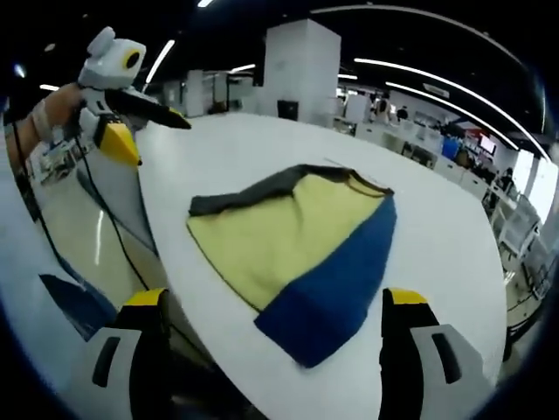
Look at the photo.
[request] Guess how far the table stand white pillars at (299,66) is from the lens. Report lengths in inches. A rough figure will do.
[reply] Its depth is about 92 in.
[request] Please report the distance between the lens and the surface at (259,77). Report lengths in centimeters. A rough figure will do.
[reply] 300 cm from the camera.
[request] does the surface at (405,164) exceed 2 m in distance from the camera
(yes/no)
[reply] no
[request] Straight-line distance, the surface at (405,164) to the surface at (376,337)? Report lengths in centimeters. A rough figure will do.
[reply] Best guess: 88 cm.
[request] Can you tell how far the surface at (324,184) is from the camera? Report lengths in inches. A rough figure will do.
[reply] Approximately 17 in.
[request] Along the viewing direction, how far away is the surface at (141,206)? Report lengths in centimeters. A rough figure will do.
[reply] 36 cm.
